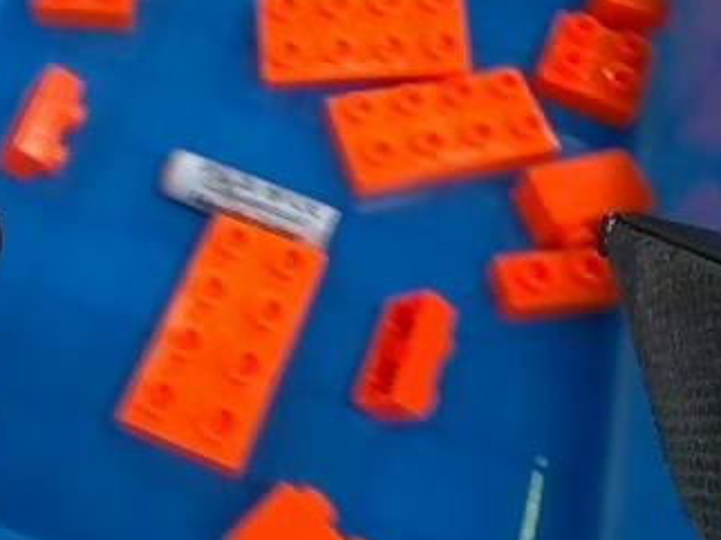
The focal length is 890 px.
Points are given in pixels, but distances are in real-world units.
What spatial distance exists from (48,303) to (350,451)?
0.266 feet

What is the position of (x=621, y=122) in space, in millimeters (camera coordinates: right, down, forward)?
(75, -44, 269)

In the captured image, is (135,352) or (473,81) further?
(473,81)

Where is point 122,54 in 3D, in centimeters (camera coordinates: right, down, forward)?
(-7.1, -6.4, 25.2)

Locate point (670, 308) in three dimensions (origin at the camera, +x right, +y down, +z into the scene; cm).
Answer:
(3.0, 0.4, 9.4)

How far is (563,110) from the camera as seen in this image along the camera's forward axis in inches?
10.65

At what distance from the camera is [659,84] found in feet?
0.874

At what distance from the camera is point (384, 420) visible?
21.5 centimetres

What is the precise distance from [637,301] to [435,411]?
12.3 cm

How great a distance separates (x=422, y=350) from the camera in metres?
0.212

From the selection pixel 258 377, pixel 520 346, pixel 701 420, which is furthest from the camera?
pixel 520 346

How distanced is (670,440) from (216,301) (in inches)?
5.12

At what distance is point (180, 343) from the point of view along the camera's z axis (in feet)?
0.668

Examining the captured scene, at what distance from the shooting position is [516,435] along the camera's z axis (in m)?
0.221

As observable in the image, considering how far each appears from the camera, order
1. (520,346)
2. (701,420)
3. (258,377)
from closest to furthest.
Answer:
(701,420), (258,377), (520,346)

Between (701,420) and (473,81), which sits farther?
(473,81)

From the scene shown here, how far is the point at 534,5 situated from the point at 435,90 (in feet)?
0.201

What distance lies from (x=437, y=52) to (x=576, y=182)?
0.171 feet

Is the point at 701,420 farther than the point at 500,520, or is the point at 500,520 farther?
the point at 500,520

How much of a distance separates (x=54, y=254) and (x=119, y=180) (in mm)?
28

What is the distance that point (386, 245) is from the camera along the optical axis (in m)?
0.237

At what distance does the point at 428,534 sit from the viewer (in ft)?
0.674

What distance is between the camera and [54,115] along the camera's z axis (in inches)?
8.76
